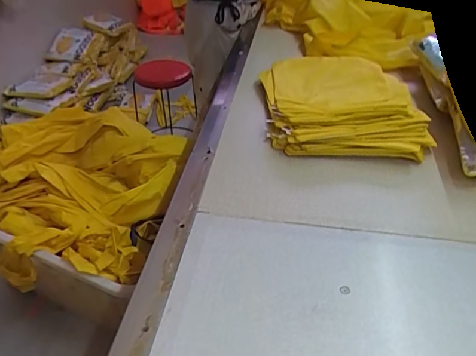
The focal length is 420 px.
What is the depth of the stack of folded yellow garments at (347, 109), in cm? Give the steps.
Edge pixels: (268, 110), (430, 119)
True size ≈ 35.8 cm
Size in pixels = sqrt((430 - 268)^2 + (119 - 110)^2) = 162 px
Depth = focal length * true size / size in pixels = 420 * 35.8 / 162 = 92.8 cm
